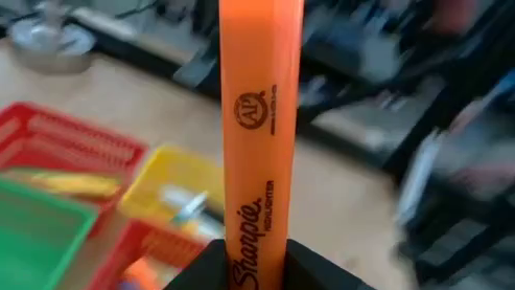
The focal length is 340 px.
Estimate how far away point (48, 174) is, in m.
0.358
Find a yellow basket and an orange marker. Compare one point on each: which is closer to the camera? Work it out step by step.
Yellow basket: at (177, 168), depth ≈ 39.8 cm
Orange marker: at (260, 22), depth ≈ 6.0 cm
Compare the depths: 6.0 < 39.8
Answer: orange marker
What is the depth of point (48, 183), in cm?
35.0
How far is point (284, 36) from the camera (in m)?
0.062
